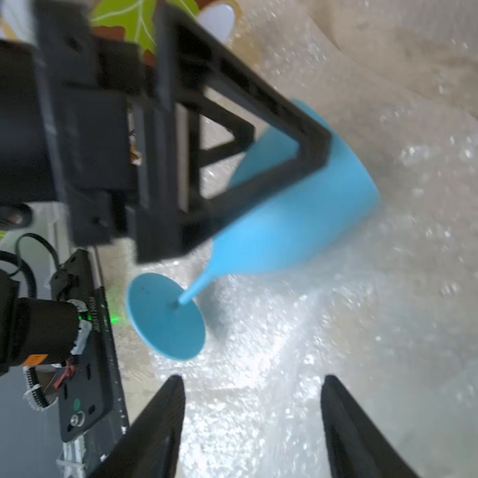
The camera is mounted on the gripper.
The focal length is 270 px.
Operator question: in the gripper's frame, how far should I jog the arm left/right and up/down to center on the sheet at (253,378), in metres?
right: 0.001 metres, then down: 0.094 metres
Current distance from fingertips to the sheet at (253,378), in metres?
0.122 metres
